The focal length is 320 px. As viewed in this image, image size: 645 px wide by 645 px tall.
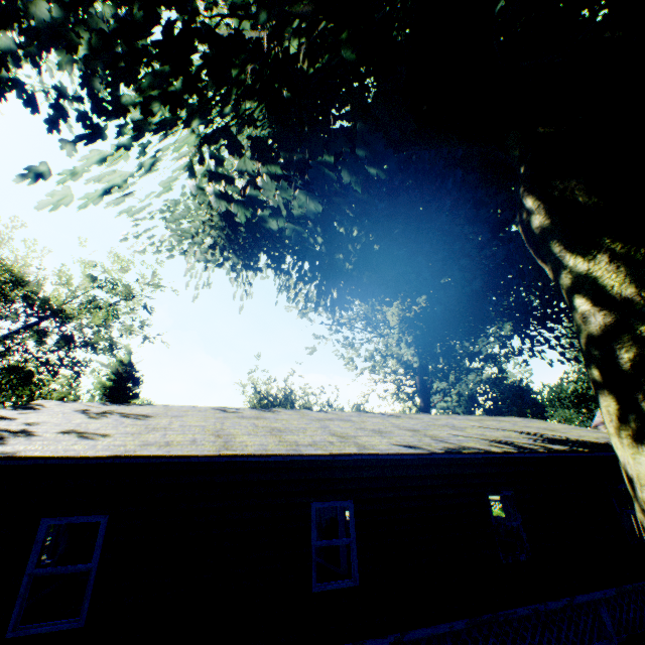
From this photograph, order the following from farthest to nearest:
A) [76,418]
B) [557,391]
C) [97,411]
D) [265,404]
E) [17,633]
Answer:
[557,391] > [265,404] > [97,411] > [76,418] > [17,633]

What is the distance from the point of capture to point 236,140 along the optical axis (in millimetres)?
6402

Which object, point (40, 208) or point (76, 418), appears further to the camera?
point (76, 418)

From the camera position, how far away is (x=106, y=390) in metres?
28.3

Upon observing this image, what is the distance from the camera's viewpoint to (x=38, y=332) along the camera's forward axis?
63.3 feet

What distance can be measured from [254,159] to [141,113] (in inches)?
267

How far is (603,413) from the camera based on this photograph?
3855 millimetres

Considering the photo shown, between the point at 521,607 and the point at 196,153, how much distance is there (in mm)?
13113

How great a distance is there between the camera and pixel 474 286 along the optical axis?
7699 mm

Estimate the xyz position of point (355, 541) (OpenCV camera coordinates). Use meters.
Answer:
(0.73, 4.91, 7.23)

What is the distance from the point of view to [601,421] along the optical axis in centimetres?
3094

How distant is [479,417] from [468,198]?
10.6m

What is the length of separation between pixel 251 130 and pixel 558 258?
7.15 metres

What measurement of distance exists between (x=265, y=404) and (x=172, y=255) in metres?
45.1

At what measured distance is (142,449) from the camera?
580cm

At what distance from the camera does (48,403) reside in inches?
401

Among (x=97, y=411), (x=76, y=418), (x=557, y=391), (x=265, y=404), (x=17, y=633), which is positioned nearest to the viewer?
(x=17, y=633)

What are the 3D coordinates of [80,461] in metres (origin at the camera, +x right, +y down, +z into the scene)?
(-3.98, 2.28, 5.30)

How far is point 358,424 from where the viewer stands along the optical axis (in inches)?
416

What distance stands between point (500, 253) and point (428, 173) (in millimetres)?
2931

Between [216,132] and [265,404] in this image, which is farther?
[265,404]

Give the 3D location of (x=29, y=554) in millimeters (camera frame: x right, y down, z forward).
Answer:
(-4982, 3953, 5488)
